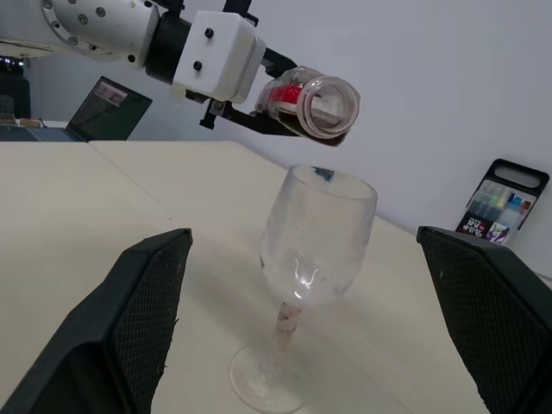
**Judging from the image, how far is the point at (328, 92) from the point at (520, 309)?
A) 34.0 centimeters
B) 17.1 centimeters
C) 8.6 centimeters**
B

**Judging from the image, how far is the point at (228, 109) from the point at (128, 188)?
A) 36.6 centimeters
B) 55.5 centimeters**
A

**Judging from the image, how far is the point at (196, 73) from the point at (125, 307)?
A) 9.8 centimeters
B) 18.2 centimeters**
B

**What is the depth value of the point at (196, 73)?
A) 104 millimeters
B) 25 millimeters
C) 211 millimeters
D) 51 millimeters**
C

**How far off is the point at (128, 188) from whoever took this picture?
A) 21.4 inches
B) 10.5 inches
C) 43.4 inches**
A

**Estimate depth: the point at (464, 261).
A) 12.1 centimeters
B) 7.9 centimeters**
B

